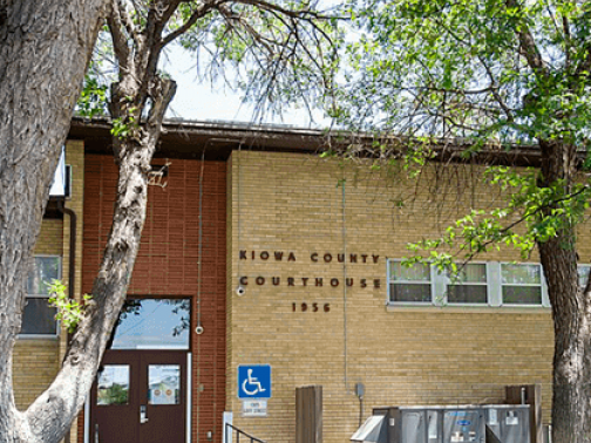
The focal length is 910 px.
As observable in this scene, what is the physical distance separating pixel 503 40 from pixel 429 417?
720 centimetres

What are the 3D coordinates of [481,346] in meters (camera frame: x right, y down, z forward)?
(3.41, 2.29, 16.34)

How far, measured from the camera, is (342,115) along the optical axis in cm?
1288

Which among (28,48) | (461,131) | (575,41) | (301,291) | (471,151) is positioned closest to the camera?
(28,48)

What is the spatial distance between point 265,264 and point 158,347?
247 cm

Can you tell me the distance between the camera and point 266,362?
15.4 metres

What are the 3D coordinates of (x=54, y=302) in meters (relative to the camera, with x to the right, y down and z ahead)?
(-3.04, 1.04, 11.59)

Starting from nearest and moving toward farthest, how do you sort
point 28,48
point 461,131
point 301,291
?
1. point 28,48
2. point 461,131
3. point 301,291

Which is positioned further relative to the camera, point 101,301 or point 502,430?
point 502,430

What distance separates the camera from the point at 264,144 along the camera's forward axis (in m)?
16.1

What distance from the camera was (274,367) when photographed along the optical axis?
50.7ft

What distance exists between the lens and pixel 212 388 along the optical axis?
630 inches

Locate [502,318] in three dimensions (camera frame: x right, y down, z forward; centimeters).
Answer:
(385, 180, 1660)

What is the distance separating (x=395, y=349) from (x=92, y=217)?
5.83 m

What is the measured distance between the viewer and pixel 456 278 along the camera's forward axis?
650 inches

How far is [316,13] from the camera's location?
12346 millimetres

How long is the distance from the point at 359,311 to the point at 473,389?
251cm

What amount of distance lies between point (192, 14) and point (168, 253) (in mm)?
5309

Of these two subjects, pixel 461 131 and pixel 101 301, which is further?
pixel 461 131

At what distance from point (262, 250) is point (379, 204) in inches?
95.1

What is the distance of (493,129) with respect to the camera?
8320 millimetres

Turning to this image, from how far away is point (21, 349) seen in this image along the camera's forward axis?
15.2m

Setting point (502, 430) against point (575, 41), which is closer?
point (575, 41)
